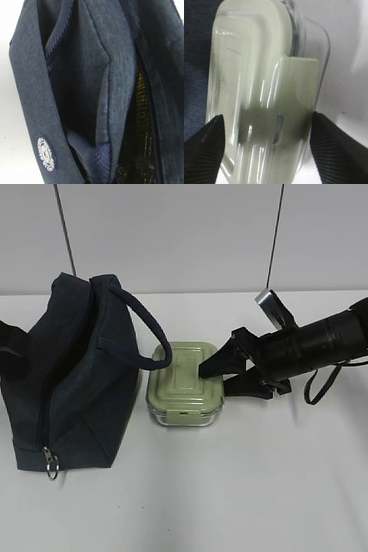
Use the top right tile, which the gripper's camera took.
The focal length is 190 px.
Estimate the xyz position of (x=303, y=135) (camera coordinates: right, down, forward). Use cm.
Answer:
(1.8, 2.8, 12.1)

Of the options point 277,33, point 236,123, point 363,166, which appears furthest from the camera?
point 236,123

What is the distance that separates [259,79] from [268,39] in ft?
0.076

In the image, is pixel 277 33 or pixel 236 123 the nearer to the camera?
pixel 277 33

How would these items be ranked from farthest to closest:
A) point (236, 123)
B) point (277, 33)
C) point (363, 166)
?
point (236, 123) → point (277, 33) → point (363, 166)

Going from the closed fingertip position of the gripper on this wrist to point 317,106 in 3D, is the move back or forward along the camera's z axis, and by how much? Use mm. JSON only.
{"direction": "forward", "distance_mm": 30}

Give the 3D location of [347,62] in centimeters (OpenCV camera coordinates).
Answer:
(4.8, -2.0, 12.9)

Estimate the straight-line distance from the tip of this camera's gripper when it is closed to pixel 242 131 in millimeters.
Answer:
17

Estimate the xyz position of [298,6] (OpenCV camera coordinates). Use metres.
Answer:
(0.019, -0.073, 0.160)

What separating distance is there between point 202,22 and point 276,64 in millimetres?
128

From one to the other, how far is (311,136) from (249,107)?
0.137 feet

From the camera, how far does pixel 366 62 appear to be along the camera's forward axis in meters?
0.119

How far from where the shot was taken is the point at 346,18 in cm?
12.7

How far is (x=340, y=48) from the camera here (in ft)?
0.433

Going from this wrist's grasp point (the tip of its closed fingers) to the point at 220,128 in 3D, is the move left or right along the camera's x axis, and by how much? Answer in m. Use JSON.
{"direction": "left", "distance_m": 0.025}

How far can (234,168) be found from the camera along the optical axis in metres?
0.137

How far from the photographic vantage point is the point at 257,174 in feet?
0.390

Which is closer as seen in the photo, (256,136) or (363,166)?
(363,166)

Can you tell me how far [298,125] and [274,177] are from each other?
0.036m

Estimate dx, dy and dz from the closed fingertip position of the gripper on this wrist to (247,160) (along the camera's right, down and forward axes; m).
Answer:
(-0.013, 0.023, 0.001)

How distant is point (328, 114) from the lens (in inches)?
5.68

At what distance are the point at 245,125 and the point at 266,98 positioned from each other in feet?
0.087

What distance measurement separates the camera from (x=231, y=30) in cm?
13.0

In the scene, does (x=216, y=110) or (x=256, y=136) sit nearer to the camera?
(x=256, y=136)

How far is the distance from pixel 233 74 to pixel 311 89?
0.057 metres

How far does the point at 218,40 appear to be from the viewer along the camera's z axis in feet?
0.492

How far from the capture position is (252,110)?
11.3 centimetres
